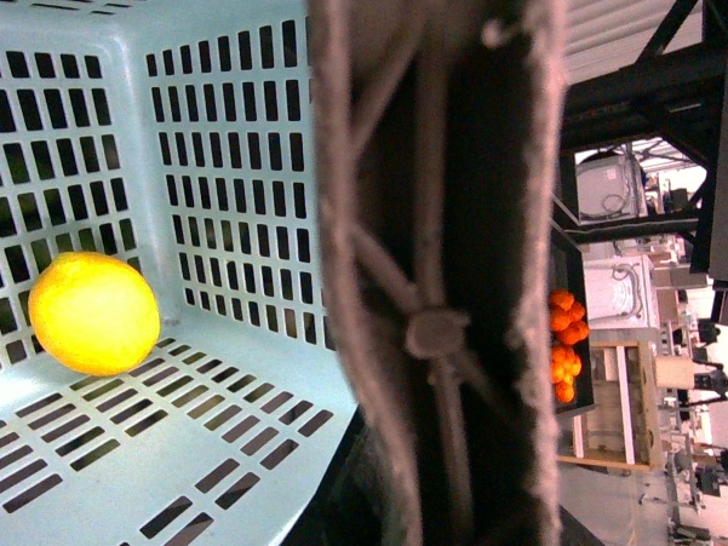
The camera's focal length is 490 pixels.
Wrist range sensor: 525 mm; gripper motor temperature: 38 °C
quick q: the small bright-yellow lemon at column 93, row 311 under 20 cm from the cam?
nope
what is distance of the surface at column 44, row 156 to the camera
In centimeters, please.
approx. 27.6 cm
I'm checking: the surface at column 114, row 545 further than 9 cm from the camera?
yep
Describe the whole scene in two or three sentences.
A yellow, lemon-like fruit sits inside a pale blue-green plastic basket with slotted walls, while a dark, blurry part of the gripper cuts across the middle of the view. On the right, a dark container holds a number of orange, round items. Beyond it is a cluttered indoor space with white machines and other equipment.
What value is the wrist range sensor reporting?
The wrist range sensor is reporting 525 mm.
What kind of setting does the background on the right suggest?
A cluttered indoor lab or workshop
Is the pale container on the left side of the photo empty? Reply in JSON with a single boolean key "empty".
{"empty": false}
